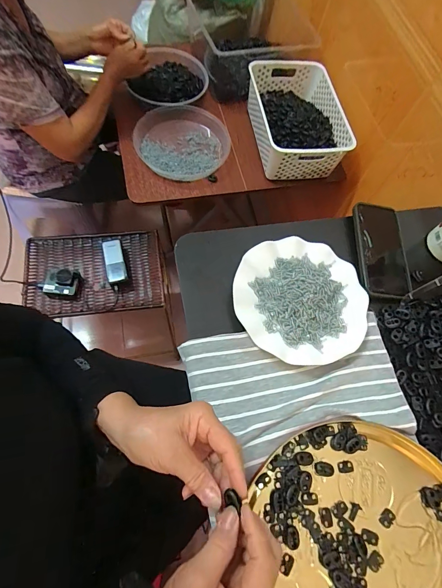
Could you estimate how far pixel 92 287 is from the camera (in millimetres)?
891

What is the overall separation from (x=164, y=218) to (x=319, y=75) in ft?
2.146

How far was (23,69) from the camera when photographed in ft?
2.066

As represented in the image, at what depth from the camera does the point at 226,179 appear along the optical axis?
2.614 ft

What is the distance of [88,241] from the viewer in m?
0.932

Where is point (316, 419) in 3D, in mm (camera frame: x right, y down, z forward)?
(118, 155, 393)

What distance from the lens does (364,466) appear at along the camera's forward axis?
0.379 metres

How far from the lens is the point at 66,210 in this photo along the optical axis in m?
1.056

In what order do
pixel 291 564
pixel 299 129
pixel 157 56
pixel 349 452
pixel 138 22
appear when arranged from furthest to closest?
pixel 138 22 → pixel 157 56 → pixel 299 129 → pixel 349 452 → pixel 291 564

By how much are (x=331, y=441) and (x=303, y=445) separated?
0.036 meters

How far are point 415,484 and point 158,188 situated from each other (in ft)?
2.435

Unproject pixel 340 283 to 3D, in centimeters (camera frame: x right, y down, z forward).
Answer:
(17.3, -1.6, 46.1)

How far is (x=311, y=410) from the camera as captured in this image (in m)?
0.398

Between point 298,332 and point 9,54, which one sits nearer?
point 298,332

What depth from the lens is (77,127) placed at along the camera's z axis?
2.499ft

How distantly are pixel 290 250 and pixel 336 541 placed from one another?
0.356 meters

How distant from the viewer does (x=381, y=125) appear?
712mm

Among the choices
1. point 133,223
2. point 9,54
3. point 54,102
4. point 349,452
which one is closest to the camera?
point 349,452

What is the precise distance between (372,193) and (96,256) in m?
0.755

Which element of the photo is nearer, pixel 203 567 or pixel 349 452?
pixel 203 567

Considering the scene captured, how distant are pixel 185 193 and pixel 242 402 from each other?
1.790 feet

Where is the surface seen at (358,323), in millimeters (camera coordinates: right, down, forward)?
(188, 41, 436)

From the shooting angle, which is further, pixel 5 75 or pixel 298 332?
pixel 5 75
